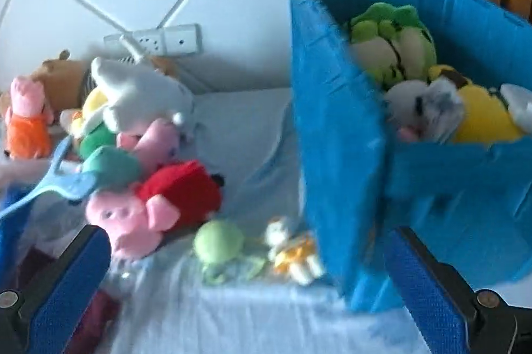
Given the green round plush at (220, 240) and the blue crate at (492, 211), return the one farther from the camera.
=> green round plush
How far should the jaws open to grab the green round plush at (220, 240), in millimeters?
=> 69
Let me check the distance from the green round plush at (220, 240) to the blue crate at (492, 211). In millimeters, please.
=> 333
